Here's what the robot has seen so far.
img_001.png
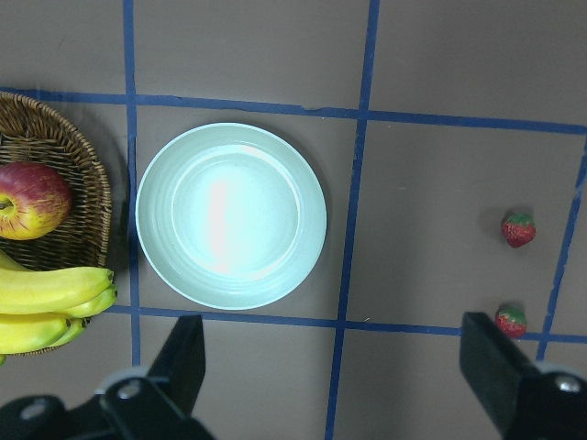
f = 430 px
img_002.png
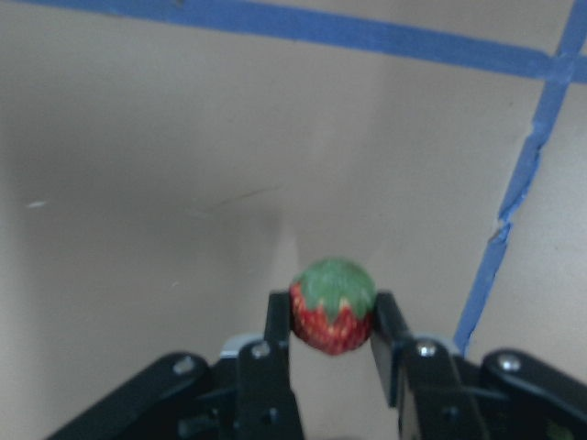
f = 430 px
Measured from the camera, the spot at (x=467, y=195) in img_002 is one hundred seventy-five millimetres away.
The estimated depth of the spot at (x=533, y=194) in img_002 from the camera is one hundred seventy-nine millimetres.
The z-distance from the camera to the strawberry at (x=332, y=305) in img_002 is one hundred thirty-nine millimetres.
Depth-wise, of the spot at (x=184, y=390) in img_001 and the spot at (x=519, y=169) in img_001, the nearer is the spot at (x=184, y=390) in img_001.
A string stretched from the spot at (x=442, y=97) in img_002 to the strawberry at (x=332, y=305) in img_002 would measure eighty-six millimetres.
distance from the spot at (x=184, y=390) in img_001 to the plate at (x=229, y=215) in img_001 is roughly three hundred forty-five millimetres
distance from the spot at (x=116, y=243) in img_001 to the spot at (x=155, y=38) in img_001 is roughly two hundred twenty-two millimetres
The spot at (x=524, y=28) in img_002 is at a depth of one hundred fifty millimetres.
